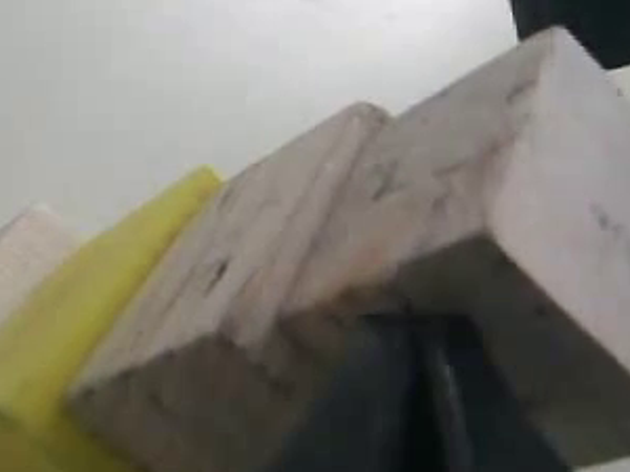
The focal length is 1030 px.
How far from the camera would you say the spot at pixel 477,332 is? 11.3 centimeters
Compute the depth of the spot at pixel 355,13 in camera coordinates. 44.1 centimeters
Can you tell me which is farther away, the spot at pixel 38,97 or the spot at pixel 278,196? the spot at pixel 38,97
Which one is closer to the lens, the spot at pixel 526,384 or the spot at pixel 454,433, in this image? the spot at pixel 454,433
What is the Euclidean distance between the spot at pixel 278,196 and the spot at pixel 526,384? 5.8 centimeters
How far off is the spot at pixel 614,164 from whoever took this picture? 12.5 centimeters
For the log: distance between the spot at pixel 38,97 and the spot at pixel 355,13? 15.5 centimeters
